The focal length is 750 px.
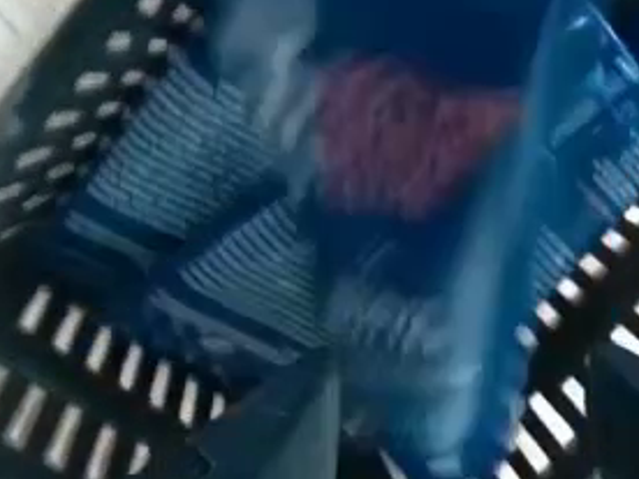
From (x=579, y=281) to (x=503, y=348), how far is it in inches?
1.03

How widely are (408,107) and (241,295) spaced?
1.81 inches

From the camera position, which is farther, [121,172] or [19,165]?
[121,172]

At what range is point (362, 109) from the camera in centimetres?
11.8

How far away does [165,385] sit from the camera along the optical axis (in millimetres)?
149

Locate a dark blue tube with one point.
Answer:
(485,290)

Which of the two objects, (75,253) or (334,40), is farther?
(75,253)

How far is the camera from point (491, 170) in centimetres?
11.7

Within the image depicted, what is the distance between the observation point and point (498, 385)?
135mm

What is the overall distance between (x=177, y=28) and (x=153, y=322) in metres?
0.056

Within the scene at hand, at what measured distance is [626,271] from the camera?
140 mm

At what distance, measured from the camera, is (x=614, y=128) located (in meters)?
0.128

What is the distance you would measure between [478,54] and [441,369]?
0.054 meters

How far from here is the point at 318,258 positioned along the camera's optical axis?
5.09 inches

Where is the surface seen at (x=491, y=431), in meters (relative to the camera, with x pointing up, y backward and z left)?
(-0.036, -0.138, -0.033)

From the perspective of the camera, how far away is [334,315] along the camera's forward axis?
0.133 meters

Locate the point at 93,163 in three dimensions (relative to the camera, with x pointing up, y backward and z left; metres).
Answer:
(0.013, -0.138, 0.039)
